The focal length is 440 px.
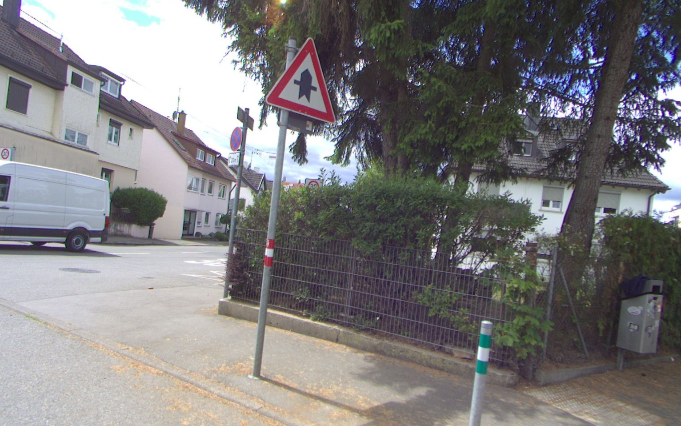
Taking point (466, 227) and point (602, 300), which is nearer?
point (466, 227)

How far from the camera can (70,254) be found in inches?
547

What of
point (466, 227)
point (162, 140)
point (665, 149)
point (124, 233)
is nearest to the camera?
point (466, 227)

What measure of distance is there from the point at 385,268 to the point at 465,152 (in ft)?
5.88

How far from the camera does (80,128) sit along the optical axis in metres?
23.2

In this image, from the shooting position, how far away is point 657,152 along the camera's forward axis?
7.55 metres

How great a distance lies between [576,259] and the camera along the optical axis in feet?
16.5

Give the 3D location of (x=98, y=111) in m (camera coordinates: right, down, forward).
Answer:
(-13.46, -5.41, 24.46)

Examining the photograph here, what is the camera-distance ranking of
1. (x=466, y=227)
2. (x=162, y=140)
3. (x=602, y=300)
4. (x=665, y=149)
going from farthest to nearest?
(x=162, y=140)
(x=665, y=149)
(x=602, y=300)
(x=466, y=227)

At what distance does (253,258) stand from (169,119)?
39871 mm

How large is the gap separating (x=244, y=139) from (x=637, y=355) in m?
6.49

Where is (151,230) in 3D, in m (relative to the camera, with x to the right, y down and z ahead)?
(-12.21, 1.10, 28.19)

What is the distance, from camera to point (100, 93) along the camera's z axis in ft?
79.9

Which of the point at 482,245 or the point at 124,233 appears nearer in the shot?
the point at 482,245

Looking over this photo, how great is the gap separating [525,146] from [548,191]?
64.3 ft

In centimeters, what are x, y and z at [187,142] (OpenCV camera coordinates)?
(-1312, -585, 3781)

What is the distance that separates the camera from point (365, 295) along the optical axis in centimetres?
556

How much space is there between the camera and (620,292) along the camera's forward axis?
18.0ft

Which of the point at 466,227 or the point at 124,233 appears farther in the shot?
the point at 124,233

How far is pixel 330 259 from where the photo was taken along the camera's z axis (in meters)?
6.37

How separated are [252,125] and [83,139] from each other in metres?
19.9

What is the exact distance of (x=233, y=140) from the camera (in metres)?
7.69

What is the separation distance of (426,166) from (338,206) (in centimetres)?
158
